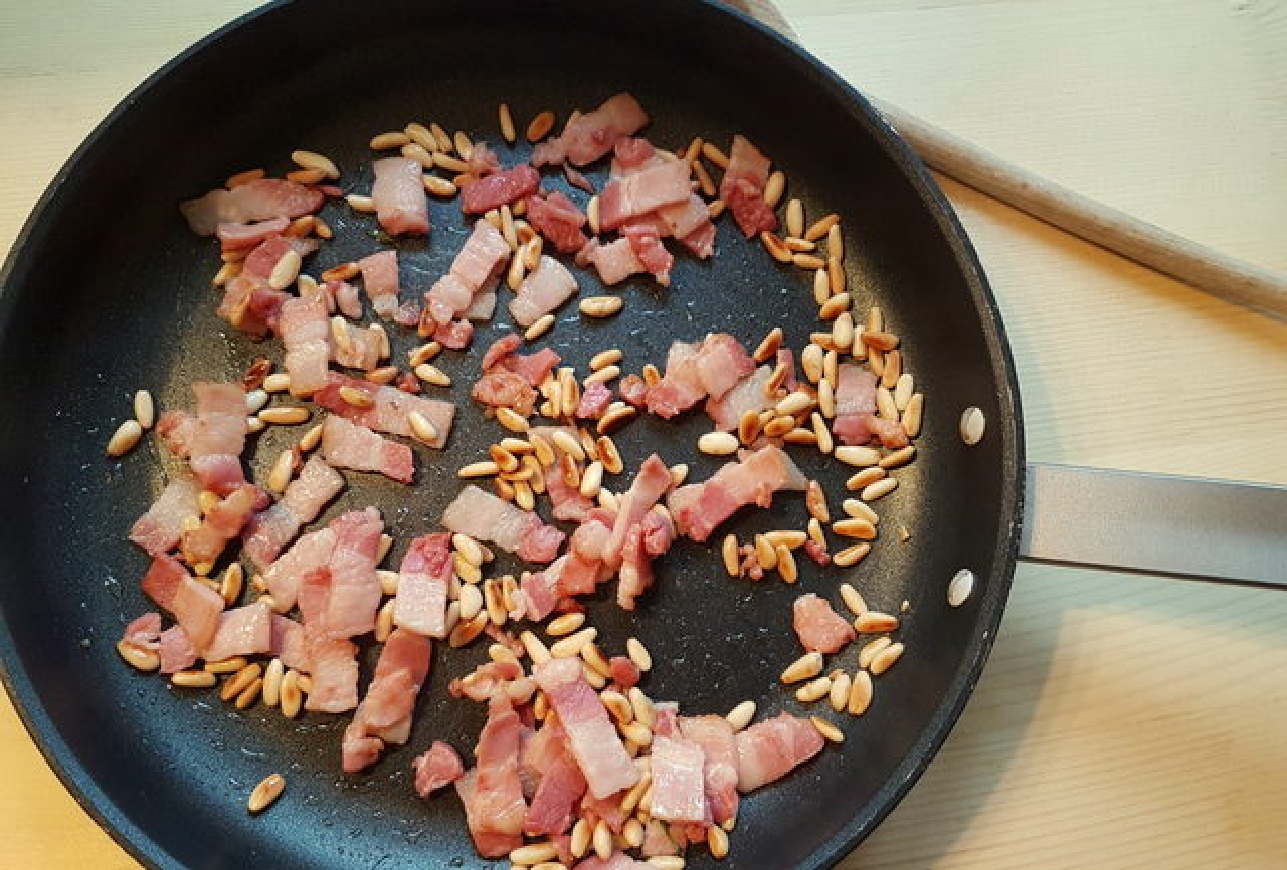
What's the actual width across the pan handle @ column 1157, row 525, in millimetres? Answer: 27 millimetres
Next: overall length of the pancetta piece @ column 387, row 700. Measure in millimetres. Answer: 43 millimetres
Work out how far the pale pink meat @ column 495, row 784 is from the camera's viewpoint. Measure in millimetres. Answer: 490 millimetres
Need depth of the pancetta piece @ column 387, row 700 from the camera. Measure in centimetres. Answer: 49.5 centimetres
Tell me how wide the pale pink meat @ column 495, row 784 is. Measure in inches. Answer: 0.7 inches
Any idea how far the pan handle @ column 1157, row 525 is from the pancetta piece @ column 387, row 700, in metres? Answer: 0.219 metres
